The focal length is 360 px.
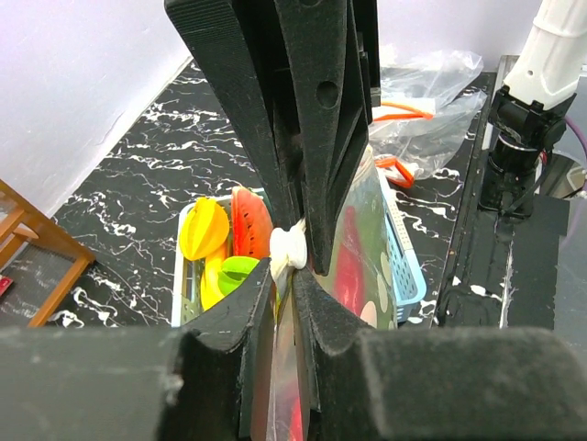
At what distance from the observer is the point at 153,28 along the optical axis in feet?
2.790

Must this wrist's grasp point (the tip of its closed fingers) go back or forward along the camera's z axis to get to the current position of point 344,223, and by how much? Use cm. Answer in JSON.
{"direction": "forward", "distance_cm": 7.1}

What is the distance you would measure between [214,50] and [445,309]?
446mm

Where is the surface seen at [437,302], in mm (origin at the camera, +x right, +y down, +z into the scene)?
(197, 104, 468)

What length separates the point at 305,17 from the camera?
110 mm

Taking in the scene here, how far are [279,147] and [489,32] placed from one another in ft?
2.469

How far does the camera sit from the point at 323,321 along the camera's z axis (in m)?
0.084

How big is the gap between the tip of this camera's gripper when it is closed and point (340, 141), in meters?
0.061

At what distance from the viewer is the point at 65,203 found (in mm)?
709

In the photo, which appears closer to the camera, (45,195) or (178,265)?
(178,265)

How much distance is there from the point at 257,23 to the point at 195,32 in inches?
0.93

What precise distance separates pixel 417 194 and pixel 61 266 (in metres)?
0.610

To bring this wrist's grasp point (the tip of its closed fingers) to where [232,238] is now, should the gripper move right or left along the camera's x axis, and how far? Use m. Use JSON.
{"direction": "left", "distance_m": 0.073}

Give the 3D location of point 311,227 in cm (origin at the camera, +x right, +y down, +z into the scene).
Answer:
(1.0, 0.2, 15.0)

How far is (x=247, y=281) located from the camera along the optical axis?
118 millimetres

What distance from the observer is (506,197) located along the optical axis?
522mm

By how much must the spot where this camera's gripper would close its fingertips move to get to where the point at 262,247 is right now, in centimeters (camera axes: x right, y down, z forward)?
(-3.2, 1.5, 35.7)

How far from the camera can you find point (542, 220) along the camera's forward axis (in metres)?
0.501

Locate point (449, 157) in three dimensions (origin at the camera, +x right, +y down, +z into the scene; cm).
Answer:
(26.1, -10.5, 57.2)

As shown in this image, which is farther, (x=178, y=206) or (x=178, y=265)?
(x=178, y=206)

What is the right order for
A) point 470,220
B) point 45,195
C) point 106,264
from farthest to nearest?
point 45,195
point 106,264
point 470,220

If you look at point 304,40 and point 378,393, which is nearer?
point 378,393

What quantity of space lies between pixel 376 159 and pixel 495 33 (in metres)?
0.425

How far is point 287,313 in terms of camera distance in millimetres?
146

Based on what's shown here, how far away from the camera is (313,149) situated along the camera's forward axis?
5.40 inches

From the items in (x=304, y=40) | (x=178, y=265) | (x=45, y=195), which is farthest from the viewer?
(x=45, y=195)

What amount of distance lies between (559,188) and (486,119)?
0.580ft
